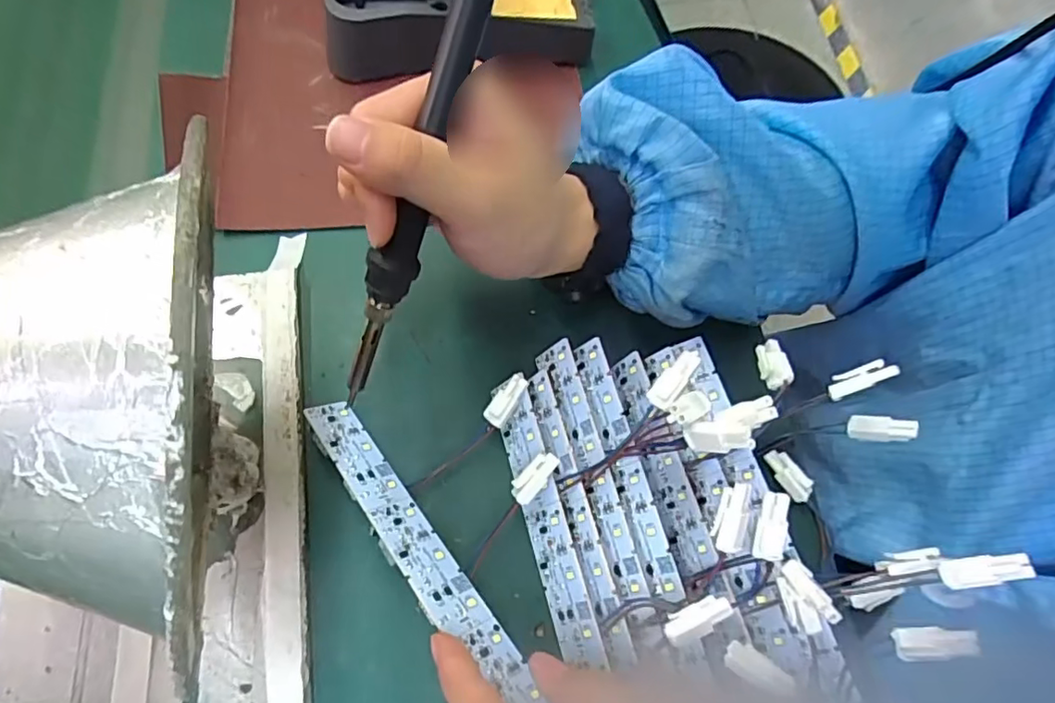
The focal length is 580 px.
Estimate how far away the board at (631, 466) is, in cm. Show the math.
Edge pixels: (586, 341), (671, 603)
Actual size ≈ 12.8 cm
Size in the image = √((671 - 586)² + (603 - 341)²) = 275 px
Distance from the camera = focal length × actual size / size in the image = 580 × 12.8 / 275 = 27.0 cm
